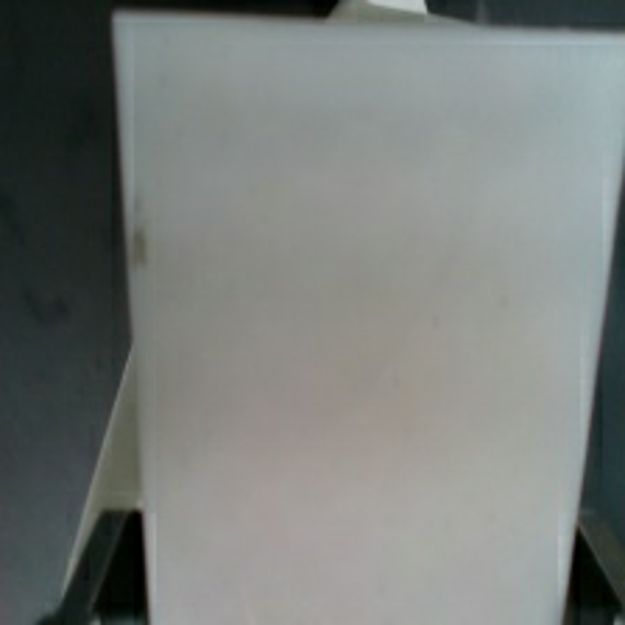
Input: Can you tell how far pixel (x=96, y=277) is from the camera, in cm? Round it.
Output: That's 22 cm.
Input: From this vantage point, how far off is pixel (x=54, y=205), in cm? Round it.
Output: Its depth is about 21 cm.
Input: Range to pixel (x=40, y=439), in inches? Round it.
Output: It's roughly 9 in from the lens.
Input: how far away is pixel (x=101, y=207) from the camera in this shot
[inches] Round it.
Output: Around 8 in.
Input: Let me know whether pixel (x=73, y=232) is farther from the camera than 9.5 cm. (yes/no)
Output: yes
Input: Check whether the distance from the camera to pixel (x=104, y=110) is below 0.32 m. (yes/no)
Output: yes
